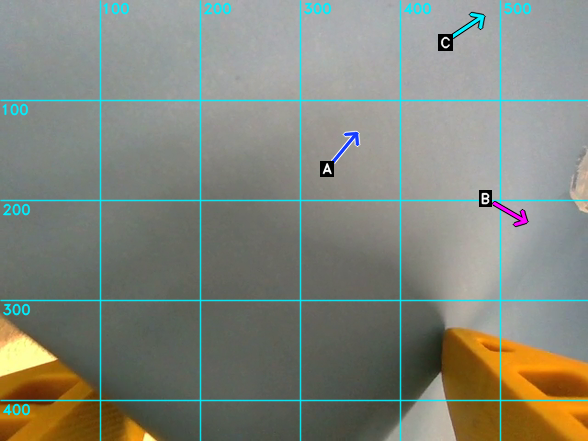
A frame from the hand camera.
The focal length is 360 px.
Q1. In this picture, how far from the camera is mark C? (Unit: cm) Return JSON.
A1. {"estimate_cm": 8.3}

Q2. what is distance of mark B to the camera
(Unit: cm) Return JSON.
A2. {"estimate_cm": 10.3}

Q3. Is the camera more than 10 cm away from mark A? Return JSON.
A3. {"estimate": false}

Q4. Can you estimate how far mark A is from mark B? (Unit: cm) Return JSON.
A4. {"estimate_cm": 6.4}

